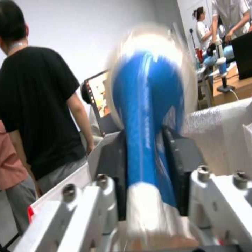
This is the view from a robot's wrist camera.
In the real scene, pixel 34,97 and pixel 62,126 are separated by 7.7 inches, point to point.
Along the camera's viewing axis, pixel 62,126 is 40.8 inches out.
The scene depth at pixel 46,58 is 39.8 inches.
